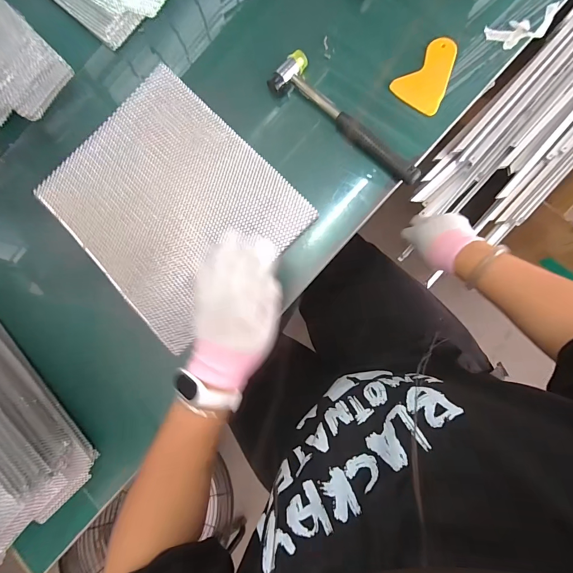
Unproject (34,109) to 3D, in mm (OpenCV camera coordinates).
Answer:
(-382, -268, 479)

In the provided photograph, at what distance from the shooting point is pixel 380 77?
0.691 m

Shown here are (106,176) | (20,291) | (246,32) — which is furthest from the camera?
(246,32)

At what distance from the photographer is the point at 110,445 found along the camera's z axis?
0.469m

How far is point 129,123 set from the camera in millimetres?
470

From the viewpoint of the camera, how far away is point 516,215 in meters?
0.571

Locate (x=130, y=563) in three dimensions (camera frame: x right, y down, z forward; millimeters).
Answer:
(-143, 254, 290)

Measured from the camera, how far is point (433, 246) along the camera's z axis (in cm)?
50.7

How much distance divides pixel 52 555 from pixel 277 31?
124.5 cm

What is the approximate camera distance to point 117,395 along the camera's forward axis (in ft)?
1.735

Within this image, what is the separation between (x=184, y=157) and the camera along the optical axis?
45.9 cm

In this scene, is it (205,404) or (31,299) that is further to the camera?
(31,299)

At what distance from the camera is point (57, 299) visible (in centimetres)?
55.6

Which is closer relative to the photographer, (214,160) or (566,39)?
(214,160)

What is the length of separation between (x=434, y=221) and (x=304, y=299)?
0.895ft

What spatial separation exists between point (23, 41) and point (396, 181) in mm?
478

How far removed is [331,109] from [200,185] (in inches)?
8.17

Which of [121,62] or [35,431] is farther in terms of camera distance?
[121,62]

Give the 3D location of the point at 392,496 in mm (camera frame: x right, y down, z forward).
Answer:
(79, 155, 234)

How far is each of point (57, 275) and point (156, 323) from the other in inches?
11.32

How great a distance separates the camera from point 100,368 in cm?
53.7

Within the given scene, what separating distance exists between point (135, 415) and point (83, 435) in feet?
0.329

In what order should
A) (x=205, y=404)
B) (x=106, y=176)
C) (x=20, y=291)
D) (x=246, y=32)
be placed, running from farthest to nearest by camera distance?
1. (x=246, y=32)
2. (x=20, y=291)
3. (x=106, y=176)
4. (x=205, y=404)
